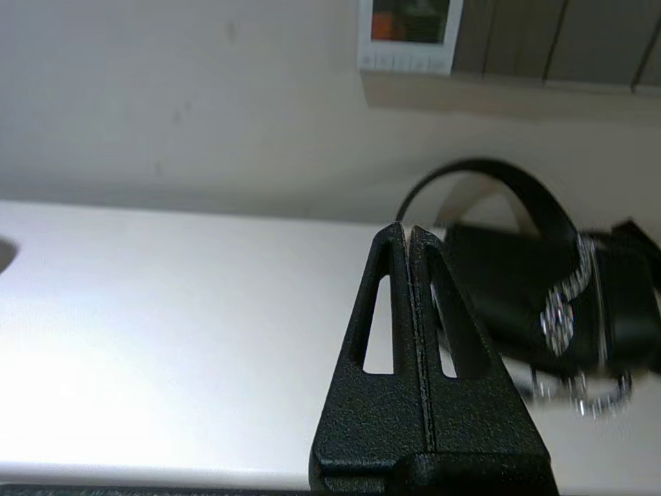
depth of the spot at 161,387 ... 363 mm
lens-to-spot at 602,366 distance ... 335 mm
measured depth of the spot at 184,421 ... 341 mm
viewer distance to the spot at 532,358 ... 360 mm
